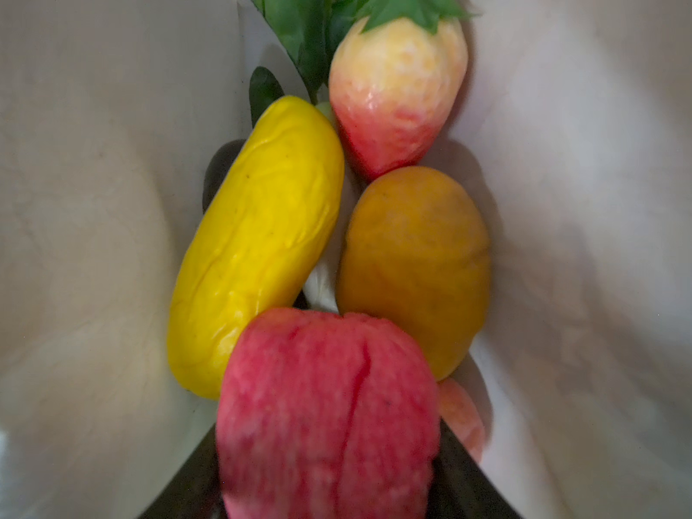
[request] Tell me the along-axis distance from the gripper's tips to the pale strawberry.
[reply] 47 mm
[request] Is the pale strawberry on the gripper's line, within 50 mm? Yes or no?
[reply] no
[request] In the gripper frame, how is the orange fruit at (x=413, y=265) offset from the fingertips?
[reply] right by 30 mm, then up by 40 mm, then forward by 27 mm
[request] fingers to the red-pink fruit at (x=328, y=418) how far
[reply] 35 mm
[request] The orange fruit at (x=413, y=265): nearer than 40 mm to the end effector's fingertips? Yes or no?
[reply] no
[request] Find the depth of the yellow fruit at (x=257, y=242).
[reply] 93 mm
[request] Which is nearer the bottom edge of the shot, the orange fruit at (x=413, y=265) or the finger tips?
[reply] the finger tips
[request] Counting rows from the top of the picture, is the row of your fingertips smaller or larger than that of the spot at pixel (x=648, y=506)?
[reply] smaller
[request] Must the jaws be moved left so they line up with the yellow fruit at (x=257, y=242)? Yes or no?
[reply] yes
